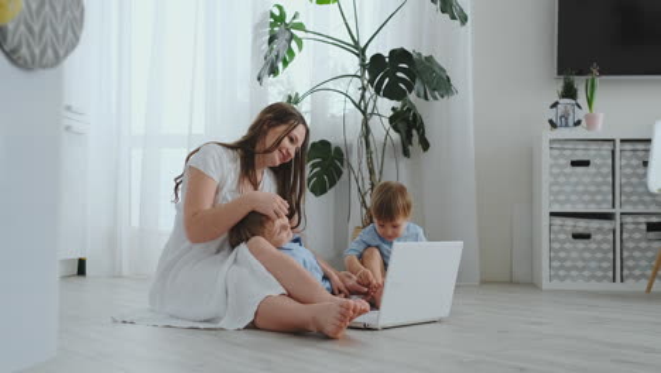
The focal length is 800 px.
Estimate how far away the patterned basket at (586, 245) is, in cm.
326.0
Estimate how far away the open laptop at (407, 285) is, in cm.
196.8
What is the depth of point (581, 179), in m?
3.279
